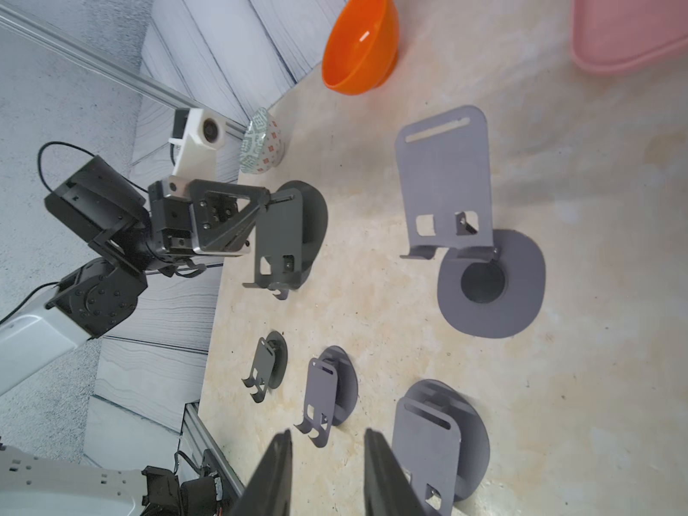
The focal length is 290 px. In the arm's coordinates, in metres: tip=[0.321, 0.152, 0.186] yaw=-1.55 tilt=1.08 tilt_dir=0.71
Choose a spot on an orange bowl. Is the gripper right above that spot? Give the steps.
Orange bowl: at (376, 47)
Where the gripper would land: (525, 402)
Gap right in the image ≈ -0.069 m
Gap up in the image ≈ 0.331 m
Image right, in the arm's axes = (cos(yaw), sin(yaw)) = (cos(-1.55), sin(-1.55)) = (0.021, -1.000)
Image up, in the arm's axes = (-sin(yaw), cos(yaw)) = (1.000, 0.021)
Move = gap right × image right + gap up × image up = -0.069 × (0.021, -1.000) + 0.331 × (1.000, 0.021) = (0.330, 0.076) m
Target = tip + move = (0.321, 0.152) + (0.330, 0.076) = (0.651, 0.228) m
Distance to move = √(0.330² + 0.076²) = 0.339 m
Lined up (within 0.02 m)? 0.339 ≥ 0.02, so no
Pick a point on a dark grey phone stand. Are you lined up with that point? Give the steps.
Dark grey phone stand: at (330, 398)
Where the gripper would land: (525, 402)
Gap right in the image ≈ -0.188 m
Gap up in the image ≈ -0.011 m
Image right, in the arm's axes = (cos(yaw), sin(yaw)) = (cos(-1.55), sin(-1.55)) = (0.021, -1.000)
Image up, in the arm's axes = (-sin(yaw), cos(yaw)) = (1.000, 0.021)
Move = gap right × image right + gap up × image up = -0.188 × (0.021, -1.000) + (-0.011) × (1.000, 0.021) = (-0.015, 0.188) m
Target = tip + move = (0.321, 0.152) + (-0.015, 0.188) = (0.306, 0.340) m
Distance to move = √((-0.015)² + 0.188²) = 0.189 m
Lined up (within 0.02 m)? 0.189 ≥ 0.02, so no
